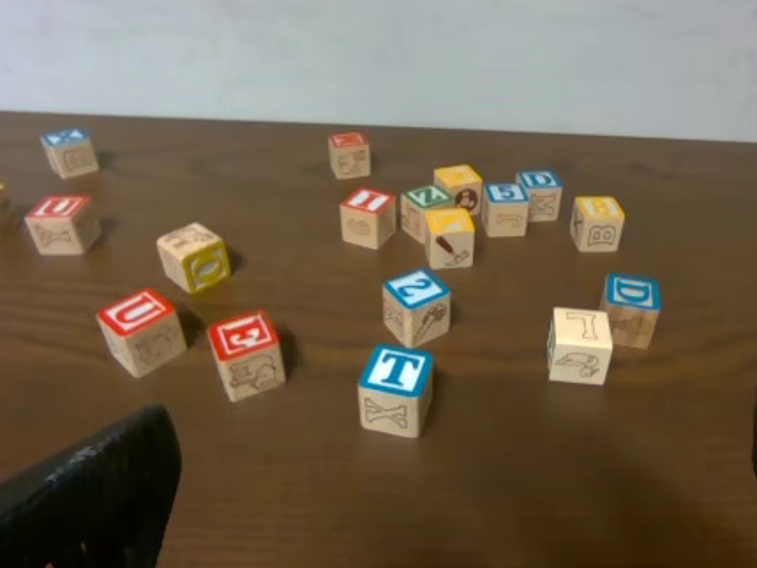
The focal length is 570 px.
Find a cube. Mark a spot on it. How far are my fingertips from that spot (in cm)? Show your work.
Where the fingertips would meet: at (460, 459), depth ~ 9.5 cm
Cube: at (394, 387), depth ~ 27.0 cm
Ahead = object depth - fingertip depth = 27.0 - 9.5 = 17.5 cm
Right of the fingertips ~ -3.2 cm
Down from the fingertips ~ 3.0 cm
Distance = sqrt(ahead**2 + right**2 + down**2) = sqrt(17.5**2 + (-3.2)**2 + 3.0**2) = 18.0 cm
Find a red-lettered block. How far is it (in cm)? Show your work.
Position in the image: (140, 323)
Edge pixels: (109, 348), (177, 314)
Span in the image = sqrt((177 - 109)**2 + (348 - 314)**2) = 76 px
True span ~ 3.9 cm
Distance = focal length * true span / span in the image = 570 * 3.9 / 76 = 29.2 cm
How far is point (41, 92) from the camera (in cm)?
58.5
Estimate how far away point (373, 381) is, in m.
0.272
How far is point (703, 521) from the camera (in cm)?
25.5
